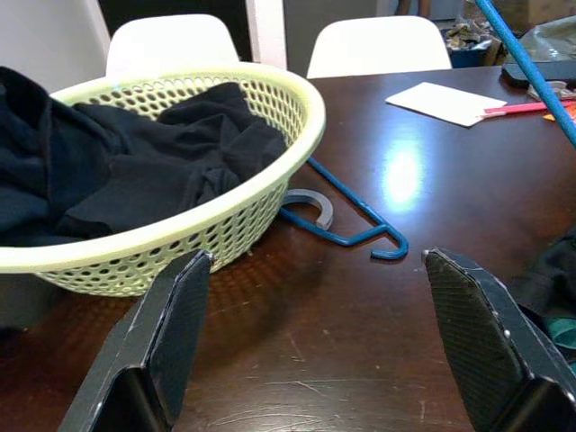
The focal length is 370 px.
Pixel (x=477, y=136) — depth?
43.2 centimetres or so.

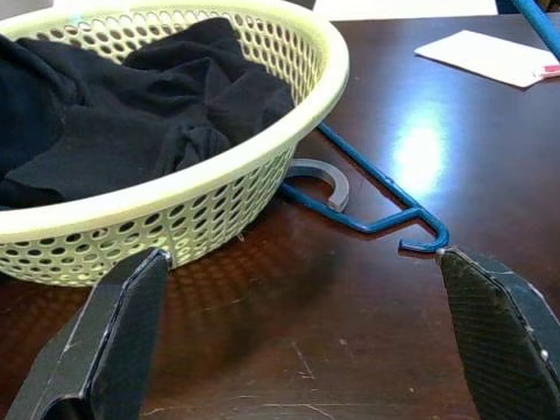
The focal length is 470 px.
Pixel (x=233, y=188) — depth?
21.5 centimetres or so.

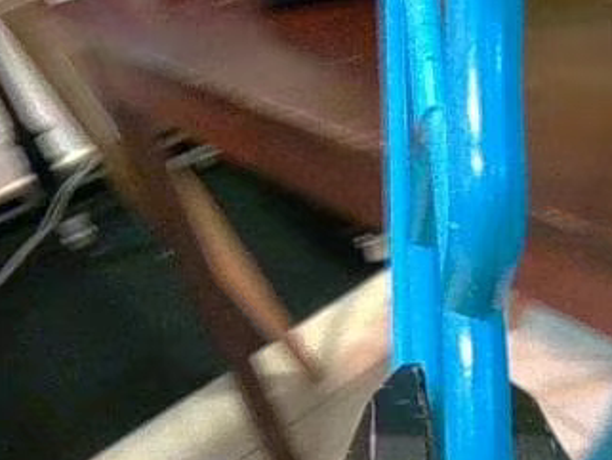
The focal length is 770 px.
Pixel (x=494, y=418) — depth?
6.5 centimetres or so.

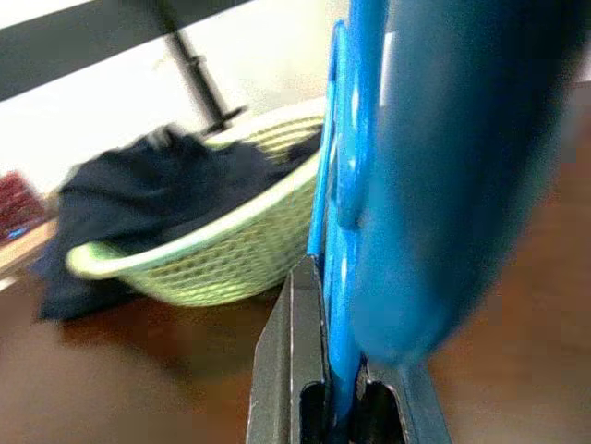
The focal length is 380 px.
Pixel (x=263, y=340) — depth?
7.6 centimetres or so.

